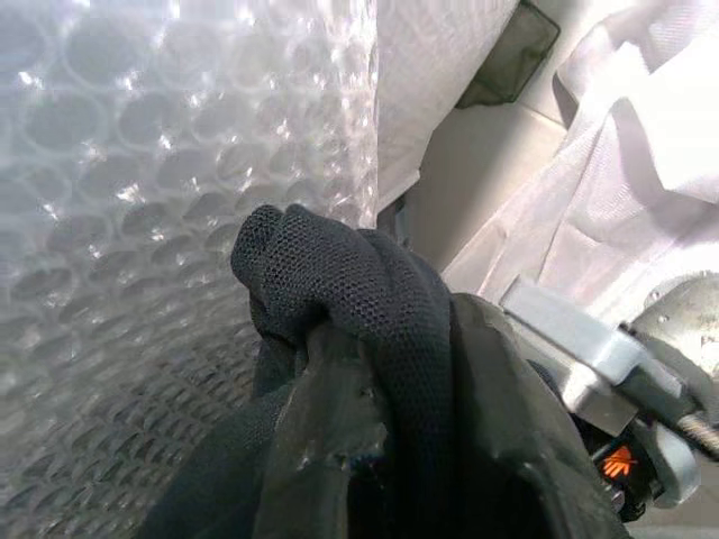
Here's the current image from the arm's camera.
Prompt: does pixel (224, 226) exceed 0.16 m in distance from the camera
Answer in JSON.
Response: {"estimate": false}

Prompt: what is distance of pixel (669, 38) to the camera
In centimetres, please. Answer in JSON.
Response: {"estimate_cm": 36}

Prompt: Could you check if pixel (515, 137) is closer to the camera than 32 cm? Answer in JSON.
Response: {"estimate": false}

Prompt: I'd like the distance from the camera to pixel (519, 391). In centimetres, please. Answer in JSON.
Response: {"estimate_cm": 6}

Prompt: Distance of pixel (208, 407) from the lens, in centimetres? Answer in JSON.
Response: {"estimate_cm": 17}

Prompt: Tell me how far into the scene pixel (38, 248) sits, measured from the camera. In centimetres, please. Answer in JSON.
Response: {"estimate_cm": 8}

